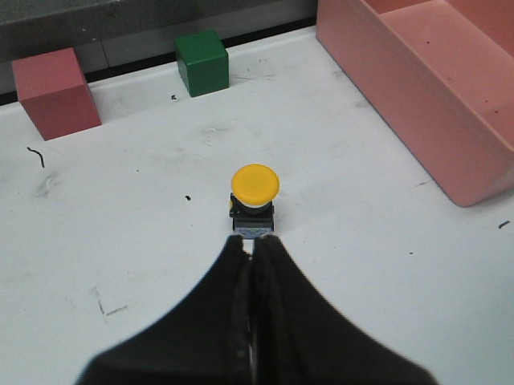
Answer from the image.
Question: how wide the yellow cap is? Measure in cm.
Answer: 3.7 cm

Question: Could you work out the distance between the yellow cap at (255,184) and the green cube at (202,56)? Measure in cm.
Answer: 19.1 cm

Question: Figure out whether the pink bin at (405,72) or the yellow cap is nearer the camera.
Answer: The yellow cap

